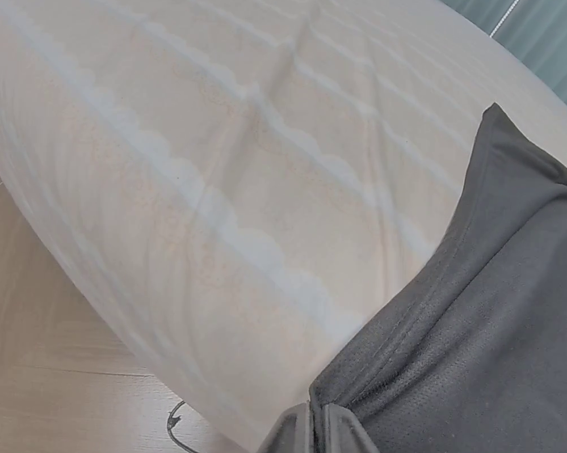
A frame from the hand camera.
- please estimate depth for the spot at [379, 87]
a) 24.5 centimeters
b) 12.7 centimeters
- a
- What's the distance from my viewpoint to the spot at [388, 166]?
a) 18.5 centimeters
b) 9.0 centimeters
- a
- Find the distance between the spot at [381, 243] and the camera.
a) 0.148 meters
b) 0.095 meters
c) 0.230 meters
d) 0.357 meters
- a
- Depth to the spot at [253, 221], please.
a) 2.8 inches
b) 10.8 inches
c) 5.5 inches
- c
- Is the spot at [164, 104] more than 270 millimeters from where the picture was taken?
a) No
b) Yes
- a
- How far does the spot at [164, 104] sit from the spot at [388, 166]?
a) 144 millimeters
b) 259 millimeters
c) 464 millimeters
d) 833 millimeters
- a
